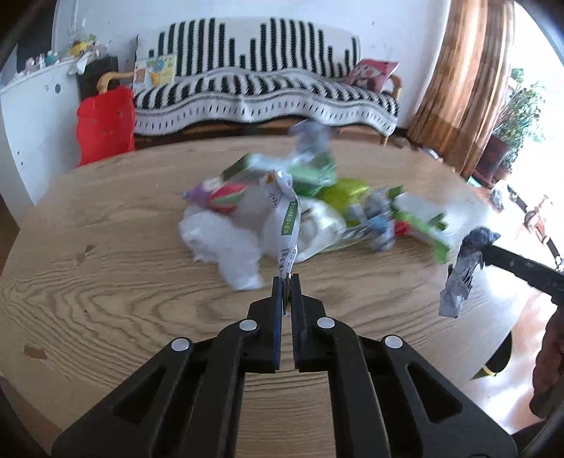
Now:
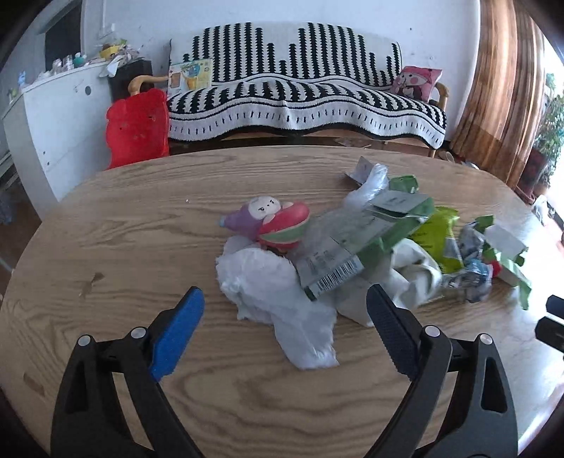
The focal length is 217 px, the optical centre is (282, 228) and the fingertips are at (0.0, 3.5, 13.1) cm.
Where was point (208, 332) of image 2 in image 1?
[175, 272]
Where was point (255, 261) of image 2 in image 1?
[205, 219]
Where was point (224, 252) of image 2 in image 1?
[184, 216]
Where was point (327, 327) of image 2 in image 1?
[254, 259]
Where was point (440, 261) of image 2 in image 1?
[345, 218]
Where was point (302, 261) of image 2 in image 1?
[238, 218]
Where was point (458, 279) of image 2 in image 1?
[356, 230]
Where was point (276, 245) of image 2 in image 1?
[222, 208]
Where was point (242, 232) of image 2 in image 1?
[198, 202]
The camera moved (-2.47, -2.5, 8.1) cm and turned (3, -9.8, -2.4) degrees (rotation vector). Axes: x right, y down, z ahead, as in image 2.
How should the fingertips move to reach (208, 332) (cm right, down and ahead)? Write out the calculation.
Same point in image 1: (175, 272)
Lens distortion: too large to triangulate
Depth by eye: about 14.7 cm
Right of the camera: about -5.7 cm
Down from the camera: about 8.0 cm
Offset = (right, down, depth) - fingertips = (-5.7, 8.0, 14.7) - (0.0, 3.5, 13.1) = (-5.7, 4.5, 1.6) cm
Between the fingers? no
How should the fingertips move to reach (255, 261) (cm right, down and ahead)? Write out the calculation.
Same point in image 1: (205, 219)
Lens distortion: small
Without the rotation = (205, 219) rotated by (-3, 9.8, 2.4) degrees = (245, 228)
Disparity in y = 228 - 261 = -33 px
Pixels from centre = 228 - 228 = 0 px
Depth = (focal length * move down - pixels from centre * move ahead) / disparity = (217 * (-2.5) - 0 * 8.1) / (-33) = (-542.5 - 0) / (-33) = -542.5 / (-33) = 16.4 cm
Right of the camera = (x - centre x) * depth / focal length = (255 - 282) * 16.4 / 217 = -2.0 cm
Down from the camera = (y - centre y) * depth / focal length = (261 - 228) * 16.4 / 217 = 2.5 cm
Offset = (right, down, depth) - fingertips = (-2.0, 2.5, 16.4) - (0.0, 3.5, 13.1) = (-2.0, -1.0, 3.3) cm
Between the fingers? no
